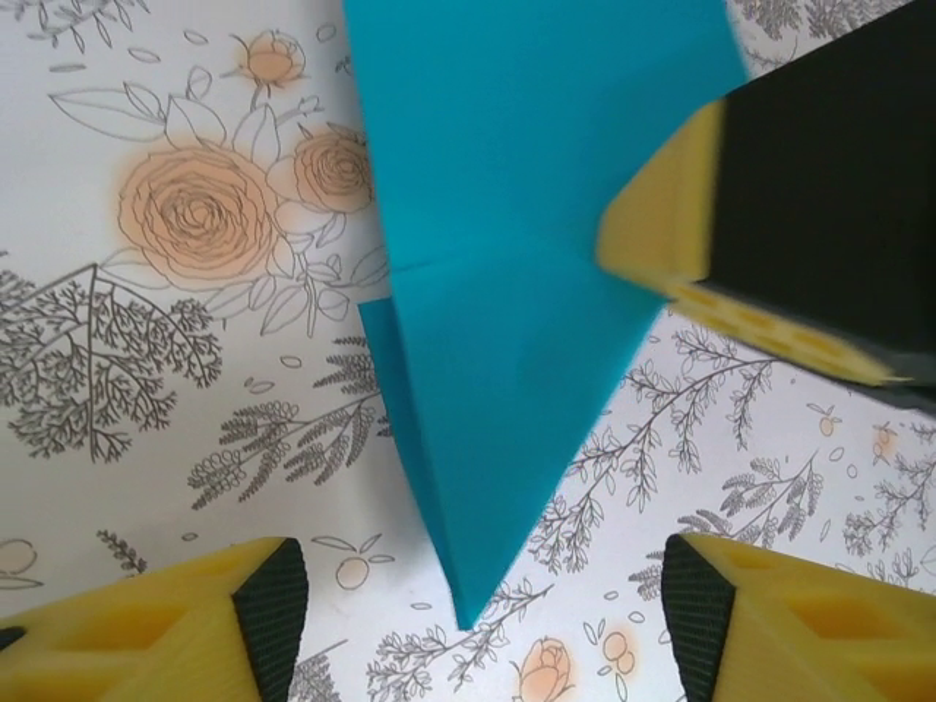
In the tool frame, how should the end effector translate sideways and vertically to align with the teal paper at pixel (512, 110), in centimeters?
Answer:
right: 0.8cm / up: 6.4cm
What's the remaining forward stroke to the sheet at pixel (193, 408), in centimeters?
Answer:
approximately 5.2cm
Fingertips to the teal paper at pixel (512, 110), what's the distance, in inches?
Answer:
approximately 4.6in
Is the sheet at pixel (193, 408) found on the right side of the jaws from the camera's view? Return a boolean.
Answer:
false
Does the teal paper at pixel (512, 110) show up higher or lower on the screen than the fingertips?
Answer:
higher
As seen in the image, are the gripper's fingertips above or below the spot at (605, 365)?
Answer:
below
